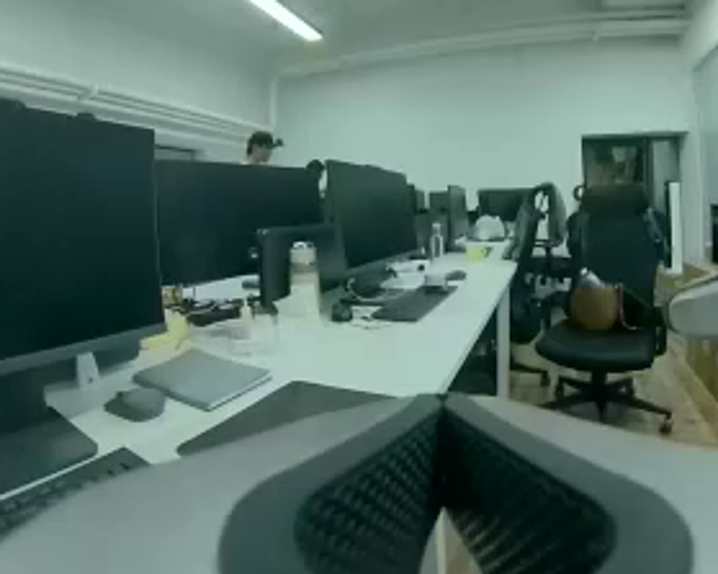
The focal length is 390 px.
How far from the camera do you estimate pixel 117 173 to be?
1.710ft

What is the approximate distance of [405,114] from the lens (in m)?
4.16

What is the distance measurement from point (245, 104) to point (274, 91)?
57.7 cm

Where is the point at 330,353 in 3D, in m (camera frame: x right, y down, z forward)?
(-0.060, 0.141, 0.836)

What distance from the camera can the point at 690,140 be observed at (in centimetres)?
287.0

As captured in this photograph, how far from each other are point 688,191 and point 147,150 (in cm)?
450.8

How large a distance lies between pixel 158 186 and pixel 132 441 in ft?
2.60

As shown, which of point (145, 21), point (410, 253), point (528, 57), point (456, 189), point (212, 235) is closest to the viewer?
point (212, 235)

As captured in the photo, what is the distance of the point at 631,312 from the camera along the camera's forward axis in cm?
152.2

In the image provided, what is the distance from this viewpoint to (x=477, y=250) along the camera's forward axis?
2.01 meters

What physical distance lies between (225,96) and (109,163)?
13.954 feet

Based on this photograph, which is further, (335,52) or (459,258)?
(335,52)

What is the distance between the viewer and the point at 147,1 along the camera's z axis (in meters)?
2.99

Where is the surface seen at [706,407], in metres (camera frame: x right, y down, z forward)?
(1.644, 0.694, 1.450)

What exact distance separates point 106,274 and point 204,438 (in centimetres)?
25.9

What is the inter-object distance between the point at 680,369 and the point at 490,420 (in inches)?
103.38

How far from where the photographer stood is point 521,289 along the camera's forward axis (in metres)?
1.91

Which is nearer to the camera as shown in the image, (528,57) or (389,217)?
(389,217)

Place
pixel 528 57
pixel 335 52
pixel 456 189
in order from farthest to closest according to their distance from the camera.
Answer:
pixel 335 52
pixel 528 57
pixel 456 189

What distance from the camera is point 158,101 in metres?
3.34

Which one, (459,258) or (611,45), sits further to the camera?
(611,45)

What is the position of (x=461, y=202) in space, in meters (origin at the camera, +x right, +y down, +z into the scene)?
(0.676, -0.555, 2.451)

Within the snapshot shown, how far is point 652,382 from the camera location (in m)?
1.82
